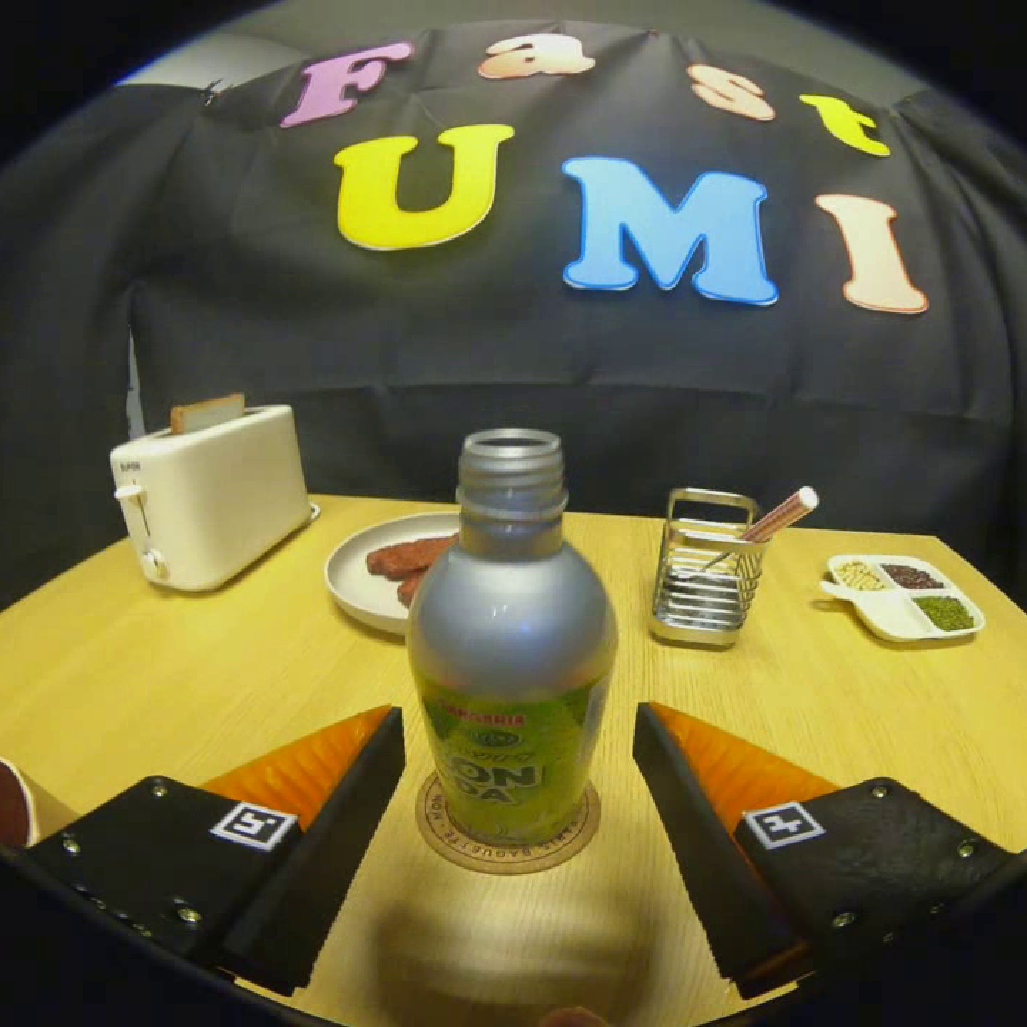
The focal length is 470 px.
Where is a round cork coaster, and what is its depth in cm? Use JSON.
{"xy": [509, 859], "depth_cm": 15.5}
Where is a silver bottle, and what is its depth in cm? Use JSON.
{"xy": [512, 641], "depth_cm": 10.6}
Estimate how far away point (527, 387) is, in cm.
63.6
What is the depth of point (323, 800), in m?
0.083
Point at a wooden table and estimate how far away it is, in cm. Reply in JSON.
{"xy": [174, 671], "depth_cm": 27.5}
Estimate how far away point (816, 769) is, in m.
0.194
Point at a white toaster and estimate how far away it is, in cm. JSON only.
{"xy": [213, 492], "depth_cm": 37.3}
